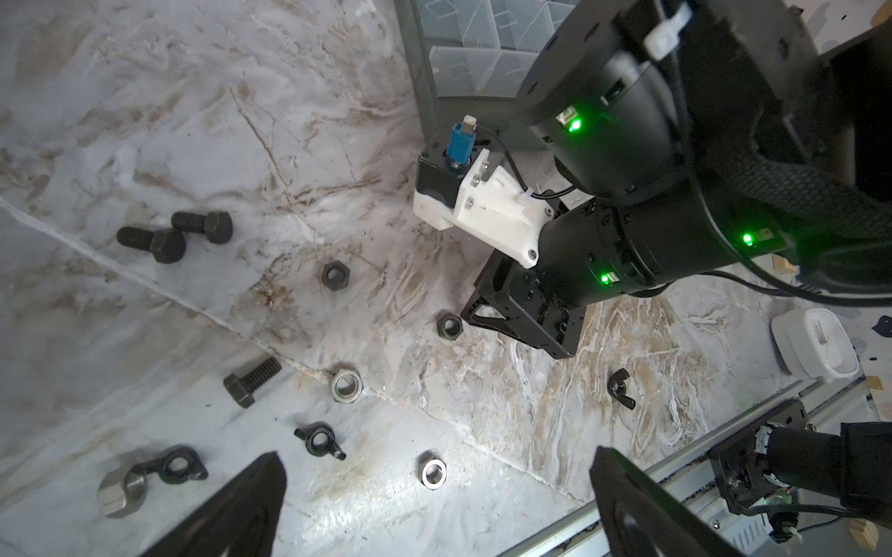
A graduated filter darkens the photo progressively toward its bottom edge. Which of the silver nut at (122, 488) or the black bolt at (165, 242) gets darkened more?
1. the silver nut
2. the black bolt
1
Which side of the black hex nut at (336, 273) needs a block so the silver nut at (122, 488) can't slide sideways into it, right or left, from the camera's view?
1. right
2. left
2
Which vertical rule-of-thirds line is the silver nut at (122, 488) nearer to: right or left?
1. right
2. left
2
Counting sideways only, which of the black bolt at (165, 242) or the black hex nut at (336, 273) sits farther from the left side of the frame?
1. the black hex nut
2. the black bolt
1
